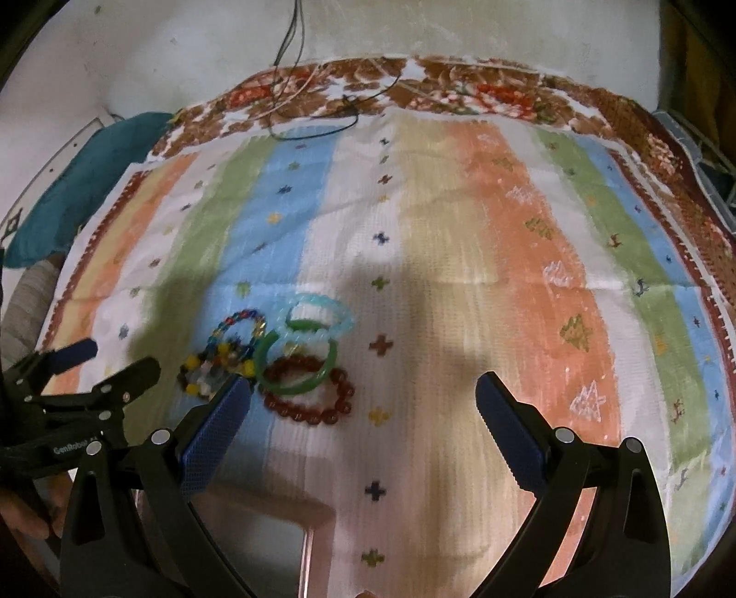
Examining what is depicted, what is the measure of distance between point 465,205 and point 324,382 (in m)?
0.251

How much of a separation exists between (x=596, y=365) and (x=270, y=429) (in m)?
0.292

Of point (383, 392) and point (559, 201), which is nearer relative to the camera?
point (383, 392)

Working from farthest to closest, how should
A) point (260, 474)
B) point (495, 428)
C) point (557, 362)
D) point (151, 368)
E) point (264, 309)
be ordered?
point (264, 309) → point (557, 362) → point (260, 474) → point (151, 368) → point (495, 428)

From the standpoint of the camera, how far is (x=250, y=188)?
0.379 metres

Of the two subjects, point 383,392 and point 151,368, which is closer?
point 151,368

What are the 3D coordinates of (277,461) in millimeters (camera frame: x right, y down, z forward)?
(-69, 124, 185)

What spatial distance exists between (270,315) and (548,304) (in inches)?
10.41

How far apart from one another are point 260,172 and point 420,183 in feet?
0.835

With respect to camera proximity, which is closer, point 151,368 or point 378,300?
point 151,368

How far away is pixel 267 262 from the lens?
289 millimetres

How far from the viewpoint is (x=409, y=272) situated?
261 mm

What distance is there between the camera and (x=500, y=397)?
0.090m

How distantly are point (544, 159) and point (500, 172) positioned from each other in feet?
0.407

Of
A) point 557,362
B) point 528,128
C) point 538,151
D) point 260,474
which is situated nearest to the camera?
point 260,474

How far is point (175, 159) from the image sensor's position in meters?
0.511

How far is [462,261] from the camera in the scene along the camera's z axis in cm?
26.3

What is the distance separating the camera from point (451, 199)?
31.7cm

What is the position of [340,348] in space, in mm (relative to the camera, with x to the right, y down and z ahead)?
(-22, 39, 229)

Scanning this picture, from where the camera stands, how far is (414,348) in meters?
0.221

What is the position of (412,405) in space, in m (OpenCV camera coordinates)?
(0.033, 0.077, 0.197)

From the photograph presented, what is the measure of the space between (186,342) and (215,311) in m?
0.047

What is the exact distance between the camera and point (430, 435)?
0.184 metres
